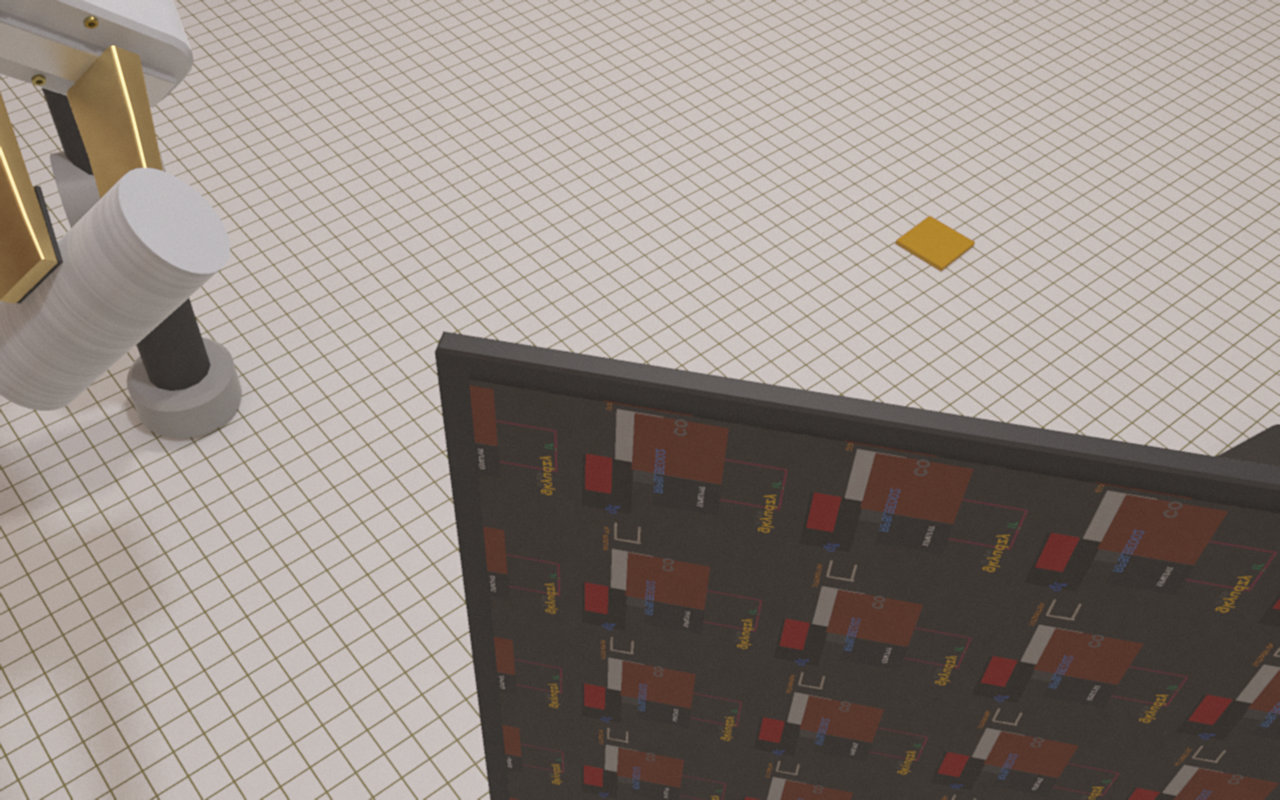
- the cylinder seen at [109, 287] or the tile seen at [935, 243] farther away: the tile
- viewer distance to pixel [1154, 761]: 40.8 centimetres
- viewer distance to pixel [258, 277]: 95.4 centimetres
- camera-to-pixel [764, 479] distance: 34.1 centimetres
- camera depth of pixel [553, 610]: 41.0 centimetres
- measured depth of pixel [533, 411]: 33.8 centimetres
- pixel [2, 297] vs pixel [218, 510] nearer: pixel [2, 297]
